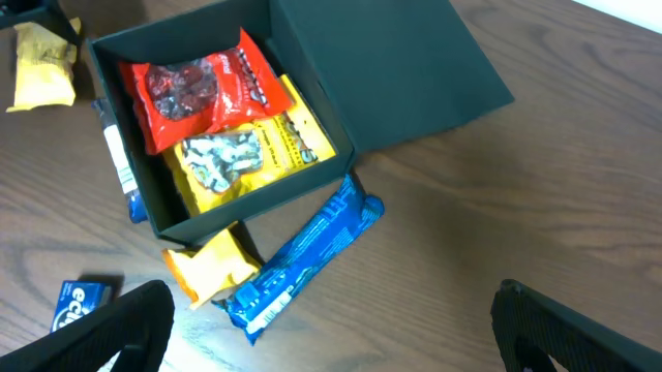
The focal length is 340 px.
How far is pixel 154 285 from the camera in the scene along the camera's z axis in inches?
3.52

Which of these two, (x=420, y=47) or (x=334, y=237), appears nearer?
(x=334, y=237)

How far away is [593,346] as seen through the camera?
60mm

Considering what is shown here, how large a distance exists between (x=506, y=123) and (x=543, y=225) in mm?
128

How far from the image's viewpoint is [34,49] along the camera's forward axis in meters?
0.35

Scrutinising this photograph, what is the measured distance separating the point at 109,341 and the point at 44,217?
35.3 cm

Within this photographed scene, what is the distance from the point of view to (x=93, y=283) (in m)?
0.30

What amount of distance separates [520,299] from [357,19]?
16.25 inches

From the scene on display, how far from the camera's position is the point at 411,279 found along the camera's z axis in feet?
1.14

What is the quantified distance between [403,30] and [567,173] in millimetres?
264

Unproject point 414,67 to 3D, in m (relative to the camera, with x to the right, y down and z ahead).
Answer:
(0.105, -0.143, 0.409)

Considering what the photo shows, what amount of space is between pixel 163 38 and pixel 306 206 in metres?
0.22

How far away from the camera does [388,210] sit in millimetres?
366

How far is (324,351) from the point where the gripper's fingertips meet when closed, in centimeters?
26.2

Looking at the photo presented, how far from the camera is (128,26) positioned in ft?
1.31

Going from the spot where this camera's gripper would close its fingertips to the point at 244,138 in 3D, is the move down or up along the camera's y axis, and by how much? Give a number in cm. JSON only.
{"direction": "up", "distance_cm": 7.9}

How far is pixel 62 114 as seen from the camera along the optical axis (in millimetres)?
363

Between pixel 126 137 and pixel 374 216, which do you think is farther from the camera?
pixel 374 216

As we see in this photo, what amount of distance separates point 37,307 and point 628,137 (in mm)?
683

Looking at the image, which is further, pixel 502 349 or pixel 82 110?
pixel 82 110

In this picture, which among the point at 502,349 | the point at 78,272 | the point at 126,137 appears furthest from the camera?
the point at 78,272

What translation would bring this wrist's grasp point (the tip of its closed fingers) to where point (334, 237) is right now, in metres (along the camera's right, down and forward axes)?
(0.006, 0.013, 0.214)

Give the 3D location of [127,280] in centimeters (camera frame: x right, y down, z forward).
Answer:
(-19.5, 9.4, 32.5)

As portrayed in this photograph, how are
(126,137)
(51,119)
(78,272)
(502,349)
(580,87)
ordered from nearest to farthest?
(502,349), (126,137), (78,272), (51,119), (580,87)

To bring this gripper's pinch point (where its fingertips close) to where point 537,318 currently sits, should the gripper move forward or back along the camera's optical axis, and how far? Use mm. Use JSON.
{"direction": "back", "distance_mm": 22}

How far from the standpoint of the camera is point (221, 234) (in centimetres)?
30.9

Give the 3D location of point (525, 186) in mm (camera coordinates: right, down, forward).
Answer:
(231, 2, 388)
